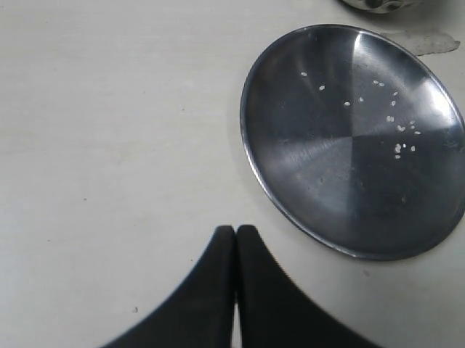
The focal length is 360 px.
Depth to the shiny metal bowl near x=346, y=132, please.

30.4 centimetres

